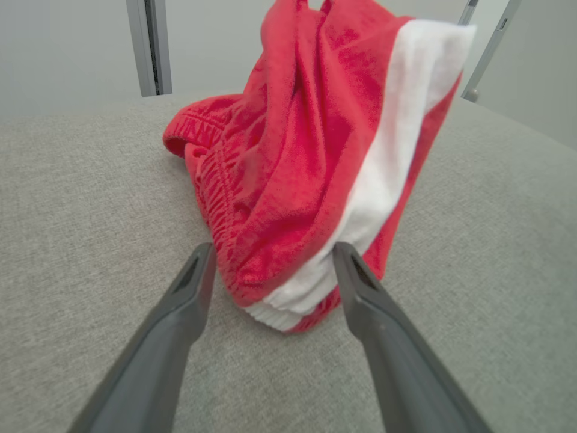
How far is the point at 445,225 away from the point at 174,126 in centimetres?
19.1

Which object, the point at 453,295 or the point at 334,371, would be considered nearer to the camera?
the point at 334,371

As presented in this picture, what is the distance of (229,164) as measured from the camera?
0.130 m

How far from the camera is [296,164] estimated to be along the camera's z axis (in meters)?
0.103

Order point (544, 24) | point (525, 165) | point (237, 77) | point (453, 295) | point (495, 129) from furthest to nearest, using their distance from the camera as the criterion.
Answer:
1. point (544, 24)
2. point (237, 77)
3. point (495, 129)
4. point (525, 165)
5. point (453, 295)

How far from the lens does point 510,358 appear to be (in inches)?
5.92

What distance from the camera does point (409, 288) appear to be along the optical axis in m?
0.165

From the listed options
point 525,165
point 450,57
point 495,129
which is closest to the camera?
point 450,57

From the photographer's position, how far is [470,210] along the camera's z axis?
0.233m

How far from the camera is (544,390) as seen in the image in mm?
143

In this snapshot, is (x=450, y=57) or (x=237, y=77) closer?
(x=450, y=57)

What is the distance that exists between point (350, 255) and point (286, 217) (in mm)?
24

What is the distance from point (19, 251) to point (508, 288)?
26.9 centimetres

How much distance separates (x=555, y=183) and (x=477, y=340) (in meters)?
0.257

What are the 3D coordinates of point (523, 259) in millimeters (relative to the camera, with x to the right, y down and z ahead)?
(161, 30, 205)

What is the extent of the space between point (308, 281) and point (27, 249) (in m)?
0.138

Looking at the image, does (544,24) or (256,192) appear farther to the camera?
(544,24)

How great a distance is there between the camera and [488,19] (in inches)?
36.15

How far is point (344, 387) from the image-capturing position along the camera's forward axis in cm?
12.4

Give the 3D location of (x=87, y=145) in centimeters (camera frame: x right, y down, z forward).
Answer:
(-14.8, -5.2, 21.2)

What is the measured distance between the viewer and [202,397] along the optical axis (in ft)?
0.361

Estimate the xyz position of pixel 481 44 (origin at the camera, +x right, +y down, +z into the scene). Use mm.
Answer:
(630, -562, 950)
